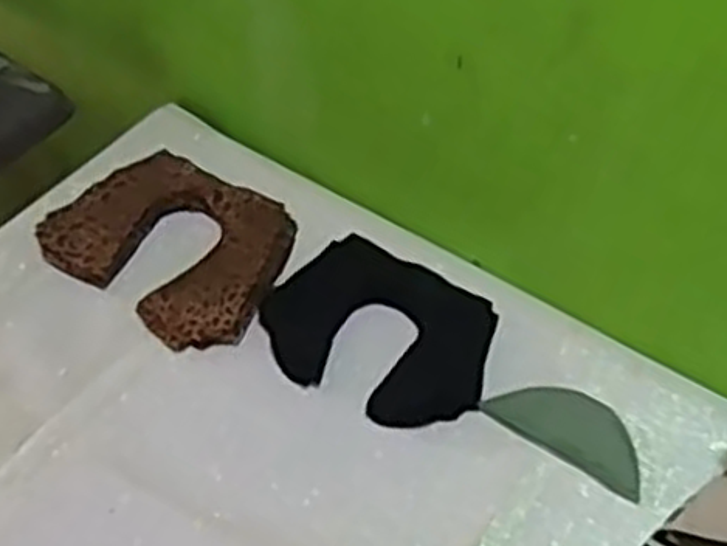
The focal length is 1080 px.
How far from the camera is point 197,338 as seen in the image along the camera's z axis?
29.58 inches

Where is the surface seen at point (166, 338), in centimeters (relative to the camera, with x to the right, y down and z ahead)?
(-13.7, 4.6, 75.0)

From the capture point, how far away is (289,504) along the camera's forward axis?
68.2 cm

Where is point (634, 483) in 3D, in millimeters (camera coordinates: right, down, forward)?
(173, 133, 687)

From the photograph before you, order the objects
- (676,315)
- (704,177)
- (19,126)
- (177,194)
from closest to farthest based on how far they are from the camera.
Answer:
(704,177) < (676,315) < (177,194) < (19,126)

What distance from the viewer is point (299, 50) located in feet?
2.544

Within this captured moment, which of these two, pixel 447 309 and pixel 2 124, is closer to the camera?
pixel 447 309

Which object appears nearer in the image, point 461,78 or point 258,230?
point 461,78

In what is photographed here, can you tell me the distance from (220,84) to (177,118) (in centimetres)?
5.4

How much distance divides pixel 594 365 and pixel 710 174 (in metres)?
0.168

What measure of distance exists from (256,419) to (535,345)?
201 millimetres

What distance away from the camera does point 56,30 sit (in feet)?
3.245

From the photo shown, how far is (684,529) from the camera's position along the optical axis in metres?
0.642

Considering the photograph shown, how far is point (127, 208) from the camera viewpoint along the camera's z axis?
0.804 metres

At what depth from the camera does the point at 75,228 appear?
2.591ft

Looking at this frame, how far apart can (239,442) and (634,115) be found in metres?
0.326

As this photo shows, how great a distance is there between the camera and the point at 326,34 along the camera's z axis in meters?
0.751

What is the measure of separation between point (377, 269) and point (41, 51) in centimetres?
44.4

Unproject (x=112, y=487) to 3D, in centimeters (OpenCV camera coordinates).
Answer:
(-15.8, 13.5, 68.0)

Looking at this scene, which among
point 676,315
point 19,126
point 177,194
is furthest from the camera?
point 19,126

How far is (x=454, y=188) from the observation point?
0.789 m

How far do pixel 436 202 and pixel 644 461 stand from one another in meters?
0.244
